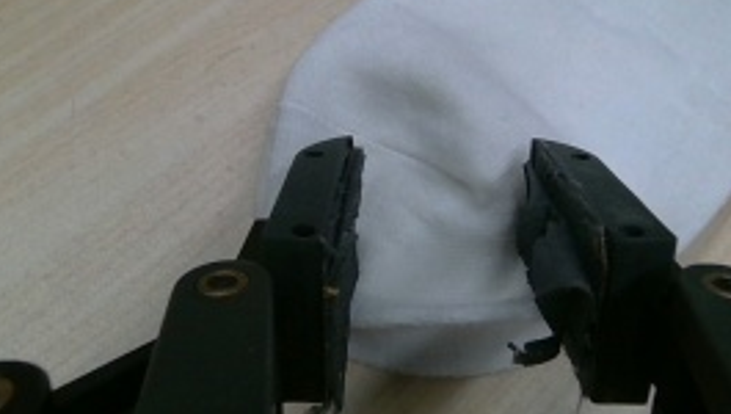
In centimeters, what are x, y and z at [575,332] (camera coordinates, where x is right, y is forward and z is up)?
(2.7, 7.7, -1.6)

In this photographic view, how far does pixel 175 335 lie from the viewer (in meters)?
0.062

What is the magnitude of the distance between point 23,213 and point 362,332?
69mm

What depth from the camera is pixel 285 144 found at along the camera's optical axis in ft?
0.357

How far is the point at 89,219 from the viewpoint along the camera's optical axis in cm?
11.5

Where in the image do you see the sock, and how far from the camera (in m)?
(577, 64), 0.121 m

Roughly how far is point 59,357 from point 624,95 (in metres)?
0.116

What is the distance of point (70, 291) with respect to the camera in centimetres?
11.0

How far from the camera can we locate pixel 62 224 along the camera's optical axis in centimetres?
11.4

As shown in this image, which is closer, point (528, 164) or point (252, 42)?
point (528, 164)

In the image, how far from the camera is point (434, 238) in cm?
9.9

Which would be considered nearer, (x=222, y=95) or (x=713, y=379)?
(x=713, y=379)

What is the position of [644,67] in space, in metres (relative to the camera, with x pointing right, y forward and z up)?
(0.059, 0.123, 0.030)

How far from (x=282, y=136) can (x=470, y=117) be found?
0.111ft

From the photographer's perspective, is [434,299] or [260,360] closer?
[260,360]

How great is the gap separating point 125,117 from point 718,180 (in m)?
0.120

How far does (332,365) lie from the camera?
0.076 m

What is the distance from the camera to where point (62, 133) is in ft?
0.397
